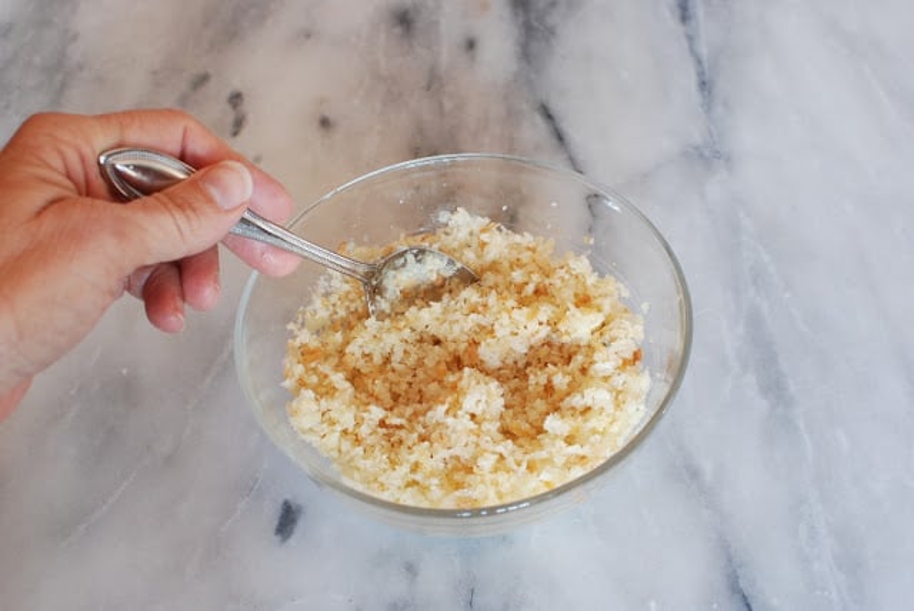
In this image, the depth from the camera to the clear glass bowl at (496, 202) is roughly 53.9 centimetres.
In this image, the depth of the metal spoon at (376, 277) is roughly 50.8 centimetres.
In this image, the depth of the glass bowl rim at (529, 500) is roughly 42.4 centimetres.
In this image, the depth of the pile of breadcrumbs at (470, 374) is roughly 47.2 centimetres.
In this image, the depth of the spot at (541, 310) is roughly 48.5 centimetres.
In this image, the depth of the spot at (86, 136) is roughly 48.1 centimetres.
